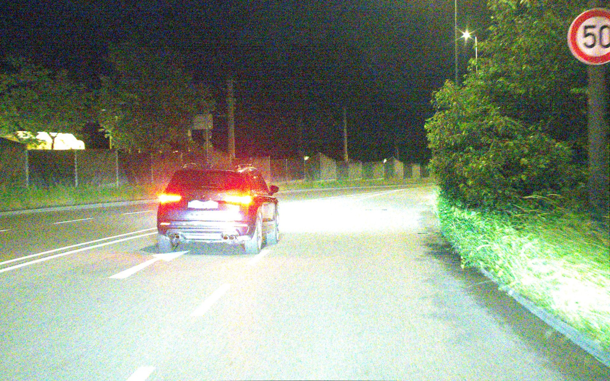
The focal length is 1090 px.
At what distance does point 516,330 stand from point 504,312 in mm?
1194

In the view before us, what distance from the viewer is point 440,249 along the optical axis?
21.8m

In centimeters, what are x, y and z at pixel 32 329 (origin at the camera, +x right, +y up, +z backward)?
(-253, -133, -1017)

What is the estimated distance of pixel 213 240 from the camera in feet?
59.5

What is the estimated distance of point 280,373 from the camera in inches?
322

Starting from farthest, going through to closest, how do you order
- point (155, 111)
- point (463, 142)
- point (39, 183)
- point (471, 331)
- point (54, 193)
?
point (155, 111) > point (39, 183) > point (54, 193) > point (463, 142) > point (471, 331)

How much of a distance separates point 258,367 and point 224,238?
954 centimetres

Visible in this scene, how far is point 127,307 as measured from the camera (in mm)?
11936

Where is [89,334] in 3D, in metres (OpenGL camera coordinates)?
(-1.96, -1.35, -9.99)

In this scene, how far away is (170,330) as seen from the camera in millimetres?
10350

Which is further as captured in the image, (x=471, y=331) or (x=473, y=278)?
(x=473, y=278)

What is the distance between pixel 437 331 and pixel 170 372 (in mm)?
3345

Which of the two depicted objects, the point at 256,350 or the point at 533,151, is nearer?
the point at 256,350

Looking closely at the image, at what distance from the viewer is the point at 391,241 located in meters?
23.8

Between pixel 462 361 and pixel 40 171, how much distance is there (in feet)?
112

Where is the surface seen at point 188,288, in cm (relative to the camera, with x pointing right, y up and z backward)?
(-145, -129, -1384)

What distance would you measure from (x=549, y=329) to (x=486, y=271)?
5125 mm

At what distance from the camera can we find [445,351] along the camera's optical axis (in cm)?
935

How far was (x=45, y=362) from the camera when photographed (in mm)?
8469

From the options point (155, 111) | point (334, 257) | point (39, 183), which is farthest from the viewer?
point (155, 111)

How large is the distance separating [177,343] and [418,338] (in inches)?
87.2

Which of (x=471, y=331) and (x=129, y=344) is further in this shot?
(x=471, y=331)

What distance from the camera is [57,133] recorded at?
141 ft
